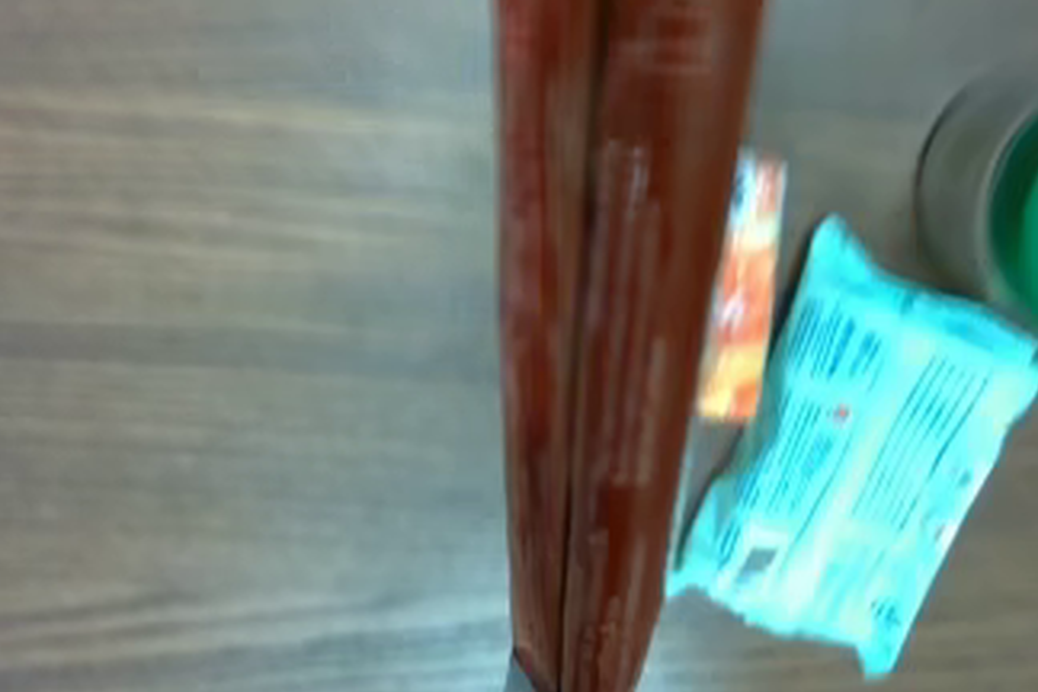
From this photo, how wide is the packet at [905, 379]? I need it in cm. A rough figure will do. Tell me briefly.
About 7 cm, judging by the image.
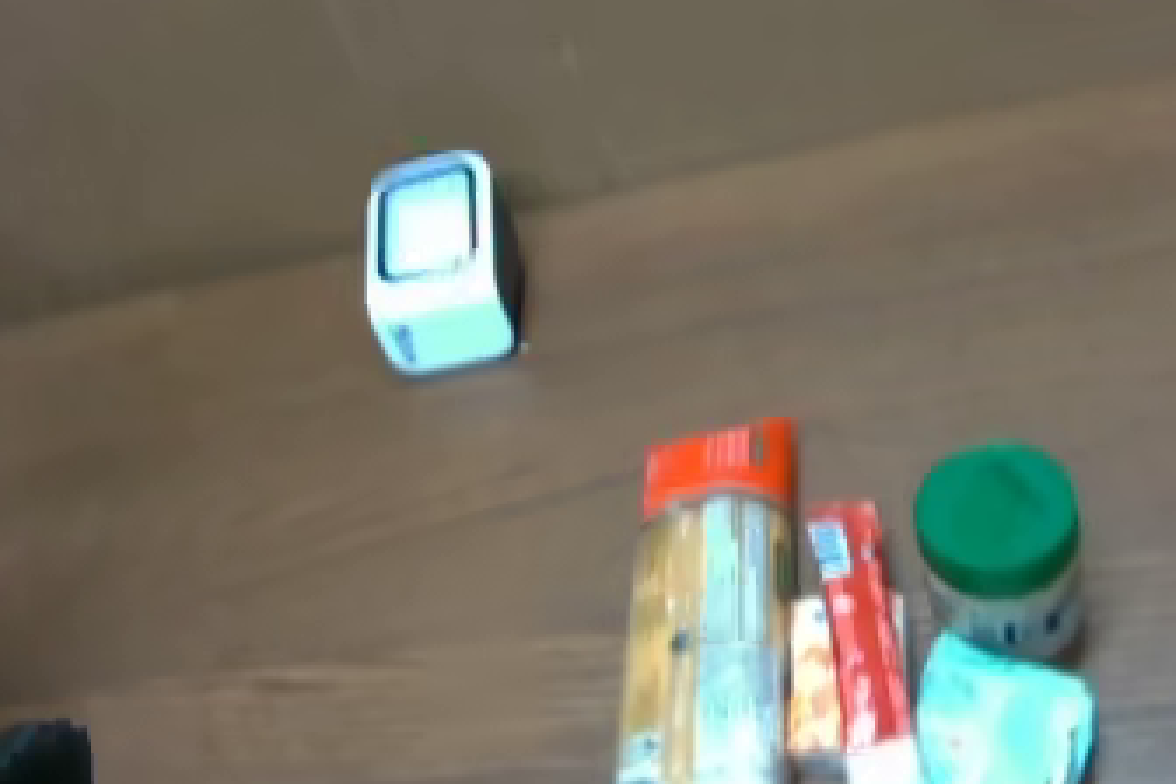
From this photo, how wide is the green lid at [995, 502]? I need it in cm. A rough figure will do. Tell me briefly.
About 6 cm, judging by the image.
